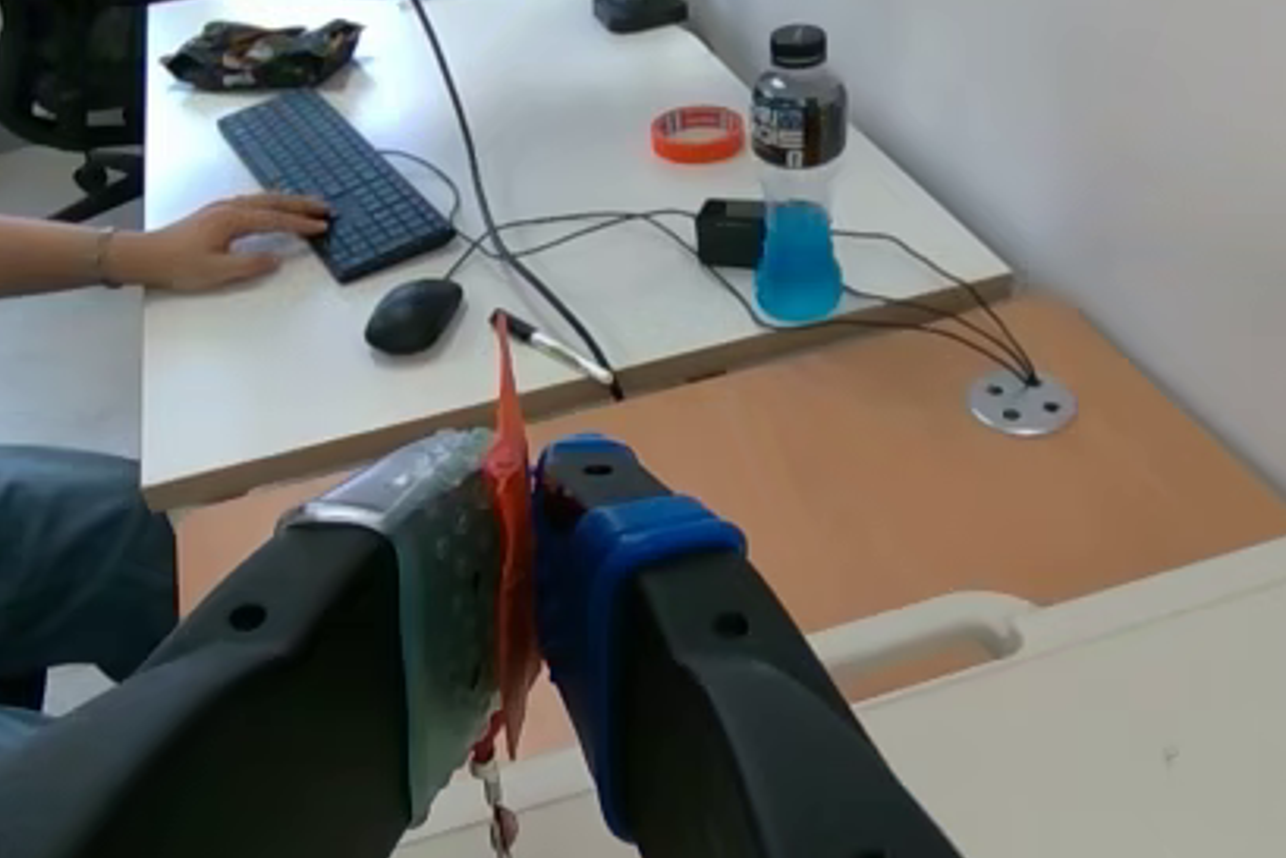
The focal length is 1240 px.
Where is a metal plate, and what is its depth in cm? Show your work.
Location: (1020, 410)
Endpoints: (970, 403), (1076, 403)
Size in the image = 1076 − 970 = 106 px
True size ≈ 7.5 cm
Depth = focal length × true size / size in the image = 1240 × 7.5 / 106 = 87.7 cm
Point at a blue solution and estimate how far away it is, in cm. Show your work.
Location: (797, 271)
Endpoints: (800, 202), (800, 322)
Size in the image = 322 − 202 = 120 px
True size ≈ 9.3 cm
Depth = focal length × true size / size in the image = 1240 × 9.3 / 120 = 96.1 cm
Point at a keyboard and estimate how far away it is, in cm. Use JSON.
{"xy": [293, 143], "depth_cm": 127.4}
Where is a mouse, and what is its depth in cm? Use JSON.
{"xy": [413, 319], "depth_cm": 98.4}
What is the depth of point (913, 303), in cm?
98.2
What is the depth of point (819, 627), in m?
0.741
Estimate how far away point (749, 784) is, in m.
0.073
